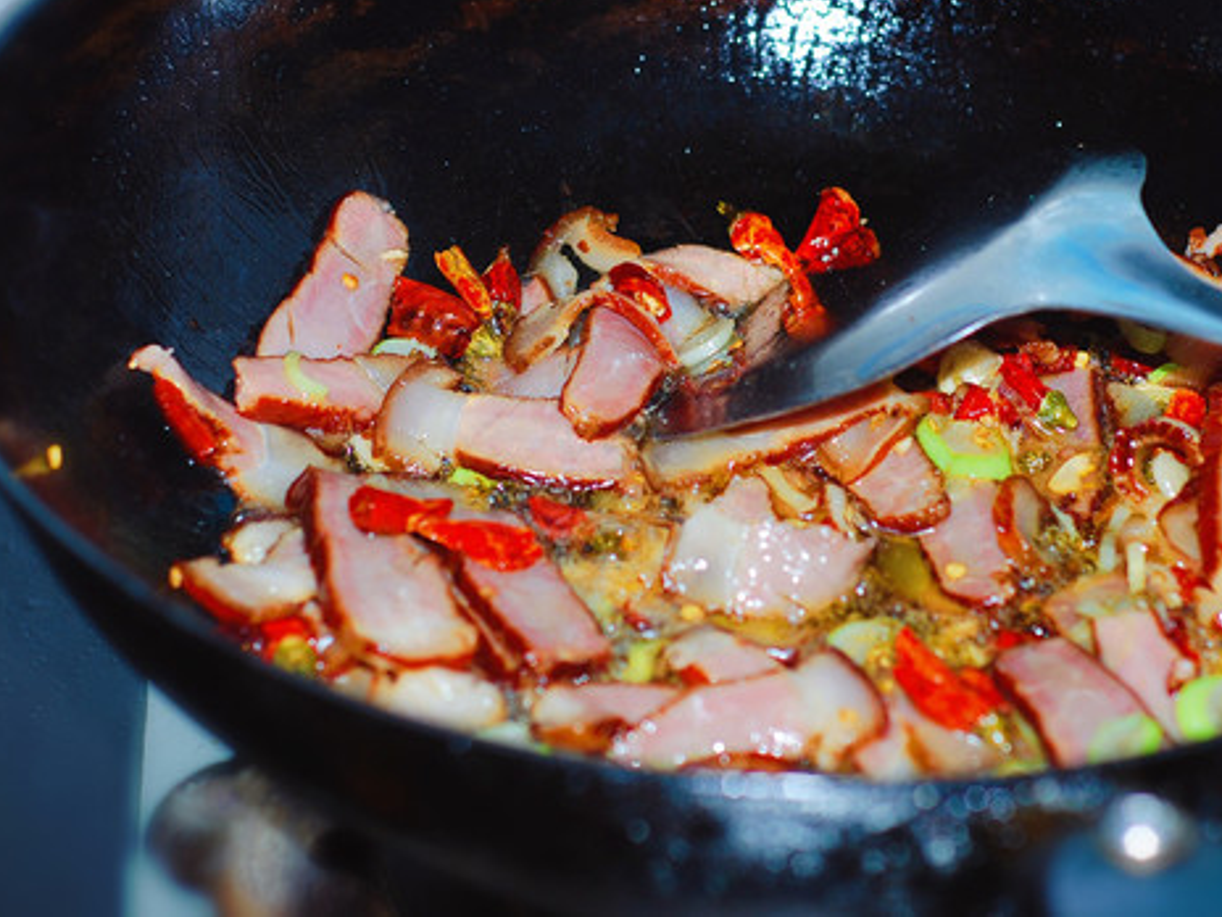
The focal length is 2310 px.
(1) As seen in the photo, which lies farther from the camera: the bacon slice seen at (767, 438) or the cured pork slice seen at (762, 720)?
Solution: The bacon slice is further away.
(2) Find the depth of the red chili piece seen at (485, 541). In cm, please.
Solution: Estimated at 41.9 cm.
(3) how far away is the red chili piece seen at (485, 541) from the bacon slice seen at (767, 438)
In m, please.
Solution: It comes to 0.062 m.
